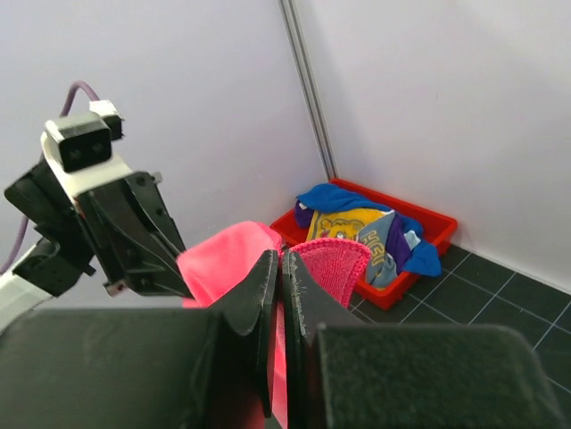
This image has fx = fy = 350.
Compute the depth of the yellow towel at (343, 224) in camera coordinates.
a. 19.7 in
b. 40.0 in
Answer: b.
Compute the depth of the surface at (276, 192) in camera coordinates.
a. 41.6 in
b. 63.0 in
Answer: a.
Compute the depth of the surface at (153, 314) in camera coordinates.
a. 0.7 in
b. 1.4 in
Answer: b.
Compute the depth of the surface at (394, 269) in camera coordinates.
a. 31.2 in
b. 66.1 in
Answer: a.
Compute the depth of the surface at (247, 58) in camera coordinates.
a. 23.2 in
b. 10.7 in
c. 34.1 in
d. 15.7 in
Answer: c.
Compute the depth of the surface at (4, 217) in camera coordinates.
a. 26.9 in
b. 52.2 in
Answer: a.
Check if the surface at (537, 164) is closer to camera than the surface at (430, 296).
a. No
b. Yes
Answer: b.
Please determine how far apart the surface at (4, 217) and the yellow towel at (343, 224) are.
a. 50.6 in
b. 31.3 in
Answer: b.
